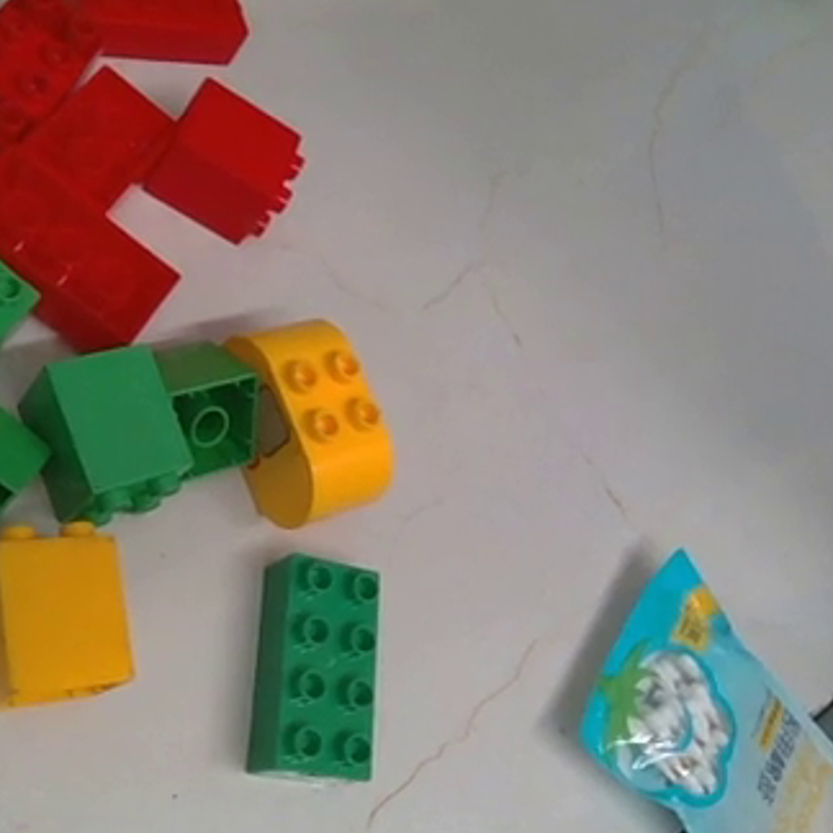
Working right-to-left across the frame, which of the blue-white snack packet at pixel column 723, row 767 and the yellow-orange block at pixel column 50, row 618 gets handled last, the yellow-orange block at pixel column 50, row 618 or the blue-white snack packet at pixel column 723, row 767?
A) the blue-white snack packet
B) the yellow-orange block
B
If the camera turned toward the red bricks and badly overshot, from which edge of the view would the red bricks leave, left or right?
A) left
B) right
B
Is a leftward sweep from the image centre the one that risks meeting the red bricks?
A) yes
B) no
A
Which of the blue-white snack packet at pixel column 723, row 767 or the yellow-orange block at pixel column 50, row 618 could the wrist camera touch with a shorter straight move?
A) the yellow-orange block
B) the blue-white snack packet
A
For the flat green brick at pixel column 312, row 662 to have a smaller x coordinate than the blue-white snack packet at pixel column 723, row 767, which way must the x-axis increase across the image: right or left?
A) right
B) left
A
Reading the photo row by row from the bottom, which of the red bricks or the blue-white snack packet at pixel column 723, row 767 would you reach first?
A) the red bricks
B) the blue-white snack packet
B
